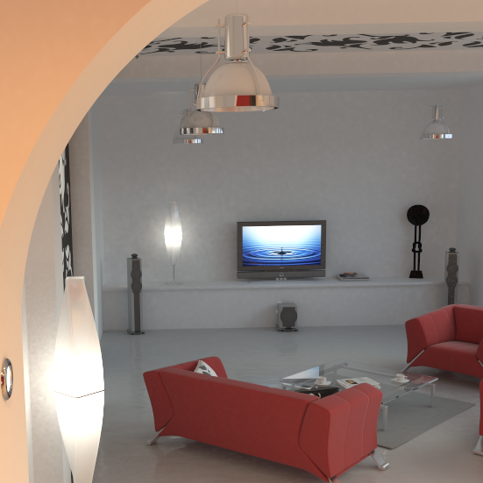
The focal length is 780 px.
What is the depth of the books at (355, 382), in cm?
758.9
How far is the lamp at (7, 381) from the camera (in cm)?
192.0
